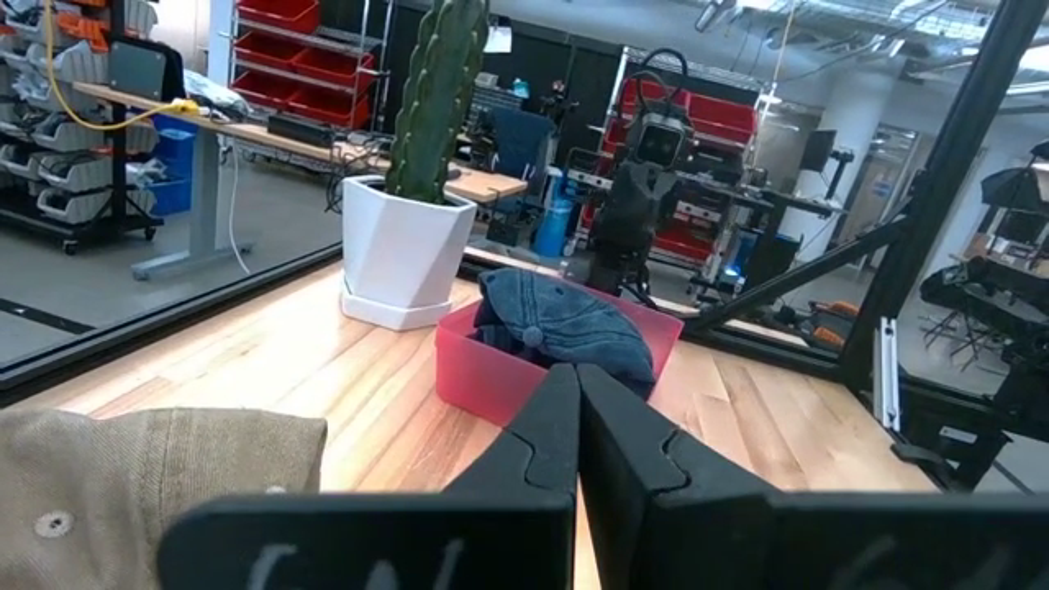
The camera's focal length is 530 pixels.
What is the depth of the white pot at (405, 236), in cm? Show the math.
Real size ≈ 12.7 cm
Opposite edges: (342, 241), (457, 271)
Size in pixels = √((457 - 342)² + (271 - 241)²) = 119 px
Distance from the camera = focal length · real size / size in pixels = 530 · 12.7 / 119 = 56.6 cm
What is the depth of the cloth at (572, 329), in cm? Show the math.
Real size ≈ 15.1 cm
Opposite edges: (483, 301), (650, 354)
Size in pixels = √((650 - 483)² + (354 - 301)²) = 175 px
Distance from the camera = focal length · real size / size in pixels = 530 · 15.1 / 175 = 45.7 cm
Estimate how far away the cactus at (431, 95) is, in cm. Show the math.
Real size ≈ 6.4 cm
Opposite edges: (405, 89), (469, 104)
Size in pixels = √((469 - 405)² + (104 - 89)²) = 66 px
Distance from the camera = focal length · real size / size in pixels = 530 · 6.4 / 66 = 51.4 cm
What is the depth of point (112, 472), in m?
0.166
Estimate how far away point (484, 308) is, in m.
0.477
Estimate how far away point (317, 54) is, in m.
4.794
